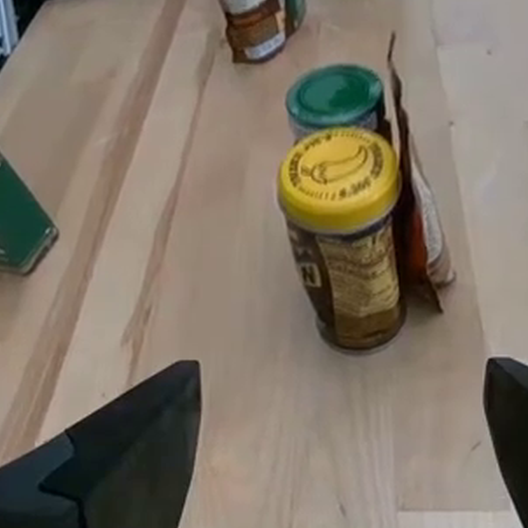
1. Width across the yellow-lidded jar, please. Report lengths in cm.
4.2cm.
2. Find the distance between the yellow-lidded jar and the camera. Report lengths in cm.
21.9cm.
